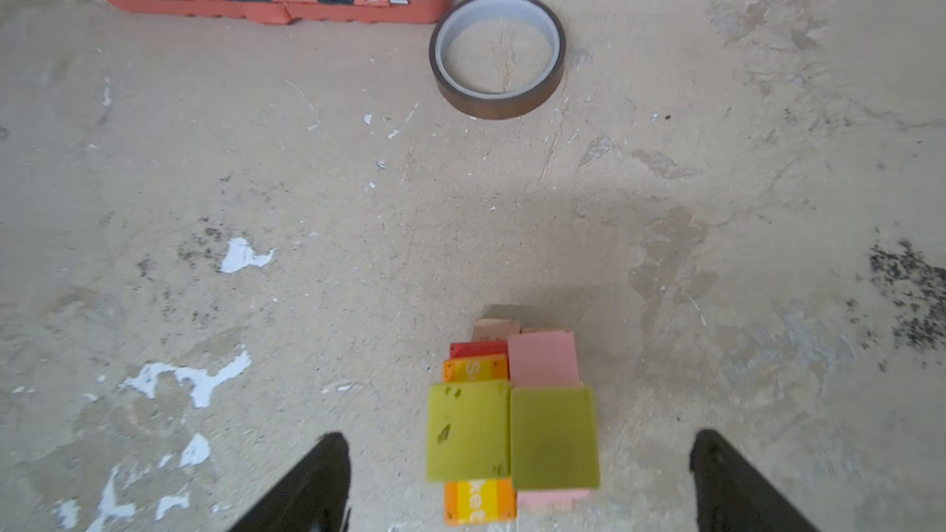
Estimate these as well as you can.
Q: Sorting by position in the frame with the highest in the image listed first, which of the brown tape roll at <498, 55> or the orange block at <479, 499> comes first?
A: The brown tape roll.
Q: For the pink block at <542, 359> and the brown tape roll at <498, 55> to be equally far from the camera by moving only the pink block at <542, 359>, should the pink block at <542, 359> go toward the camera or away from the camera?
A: Away from the camera.
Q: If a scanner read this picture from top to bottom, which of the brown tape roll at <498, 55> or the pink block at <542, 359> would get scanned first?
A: The brown tape roll.
